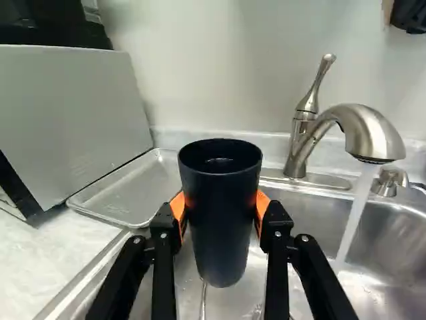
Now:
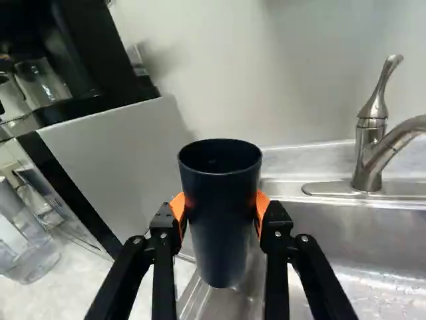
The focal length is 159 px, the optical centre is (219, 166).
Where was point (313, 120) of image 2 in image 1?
[264, 110]
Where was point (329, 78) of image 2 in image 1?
[281, 72]
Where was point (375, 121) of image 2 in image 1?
[307, 114]
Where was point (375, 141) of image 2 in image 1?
[304, 131]
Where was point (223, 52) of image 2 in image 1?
[190, 21]
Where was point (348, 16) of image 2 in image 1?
[305, 15]
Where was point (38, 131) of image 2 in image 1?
out of view
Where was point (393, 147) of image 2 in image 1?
[314, 136]
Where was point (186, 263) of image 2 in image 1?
[109, 227]
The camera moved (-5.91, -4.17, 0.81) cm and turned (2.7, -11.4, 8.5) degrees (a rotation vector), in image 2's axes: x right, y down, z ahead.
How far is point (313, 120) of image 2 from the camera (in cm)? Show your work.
Match in image 1: (264, 110)
Lens distortion: small
Corrected for the turn = (264, 110) rotated by (-2.7, 11.4, -8.5) degrees = (290, 106)
Disparity in x = 290 - 313 = -23 px
Pixels from centre = 290 - 219 = 71 px
Depth = (focal length · move right - pixels from centre · move ahead) / disparity = (159 · (-5.91) - 71 · 0.81) / (-23) = (-939.69 - 57.51) / (-23) = -997.2 / (-23) = 43.4 cm
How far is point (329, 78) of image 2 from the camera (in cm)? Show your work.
Match in image 1: (281, 72)
Lens distortion: small
Corrected for the turn = (281, 72) rotated by (-2.7, 11.4, -8.5) degrees = (303, 63)
Disparity in x = 303 - 329 = -26 px
Pixels from centre = 303 - 219 = 84 px
Depth = (focal length · move right - pixels from centre · move ahead) / disparity = (159 · (-5.91) - 84 · 0.81) / (-26) = (-939.69 - 68.04) / (-26) = -1007.73 / (-26) = 38.8 cm
